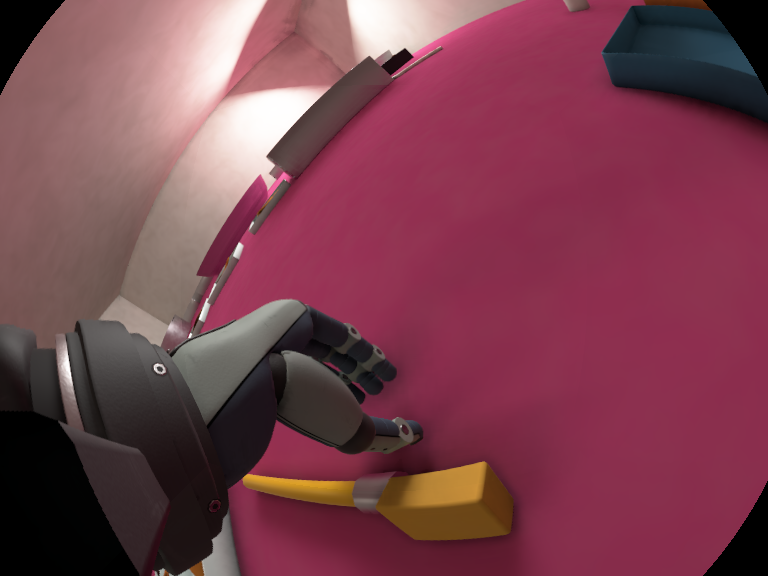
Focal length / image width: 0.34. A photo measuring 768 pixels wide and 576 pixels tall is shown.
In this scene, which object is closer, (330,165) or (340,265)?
(340,265)

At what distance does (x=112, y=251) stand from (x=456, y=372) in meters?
4.950

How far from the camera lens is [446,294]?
0.174 metres

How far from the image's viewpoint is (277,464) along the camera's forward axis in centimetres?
20.2

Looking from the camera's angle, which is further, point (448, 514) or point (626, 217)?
point (626, 217)

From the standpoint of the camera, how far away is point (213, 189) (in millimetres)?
3760

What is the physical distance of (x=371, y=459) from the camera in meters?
0.143

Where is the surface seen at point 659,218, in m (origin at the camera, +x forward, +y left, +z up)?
(0.081, -0.154, 0.039)

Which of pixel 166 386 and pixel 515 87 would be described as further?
pixel 515 87

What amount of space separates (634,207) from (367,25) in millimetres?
3990

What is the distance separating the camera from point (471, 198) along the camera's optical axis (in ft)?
0.670

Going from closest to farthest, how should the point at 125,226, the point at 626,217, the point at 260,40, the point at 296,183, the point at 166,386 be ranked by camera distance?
the point at 166,386 < the point at 626,217 < the point at 296,183 < the point at 260,40 < the point at 125,226

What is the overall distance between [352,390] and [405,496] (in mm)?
81

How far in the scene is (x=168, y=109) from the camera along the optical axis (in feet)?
5.919

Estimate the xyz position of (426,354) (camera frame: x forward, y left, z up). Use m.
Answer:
(0.160, -0.027, -0.042)

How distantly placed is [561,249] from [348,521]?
0.722ft

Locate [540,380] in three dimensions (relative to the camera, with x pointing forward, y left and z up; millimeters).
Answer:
(103, -75, -44)

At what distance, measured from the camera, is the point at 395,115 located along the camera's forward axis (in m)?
0.565

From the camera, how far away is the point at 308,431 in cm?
7.3

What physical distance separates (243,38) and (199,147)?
2.150m

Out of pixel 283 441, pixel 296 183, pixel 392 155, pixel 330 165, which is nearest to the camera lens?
pixel 283 441

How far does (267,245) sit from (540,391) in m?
0.854

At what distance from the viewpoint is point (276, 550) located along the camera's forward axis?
0.137m
